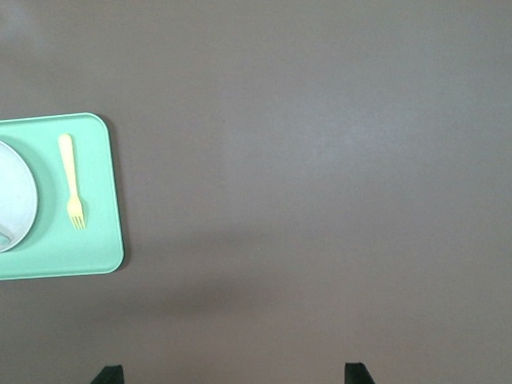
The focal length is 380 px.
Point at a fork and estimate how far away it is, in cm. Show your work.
Location: (70, 180)
Opposite edges: (63, 133), (77, 228)
Size in the image = √((77 - 63)² + (228 - 133)²) = 96 px
True size ≈ 15.7 cm
Depth = focal length × true size / size in the image = 380 × 15.7 / 96 = 62.1 cm
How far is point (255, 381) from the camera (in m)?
0.661
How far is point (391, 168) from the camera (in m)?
0.598
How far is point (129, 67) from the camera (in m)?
0.595
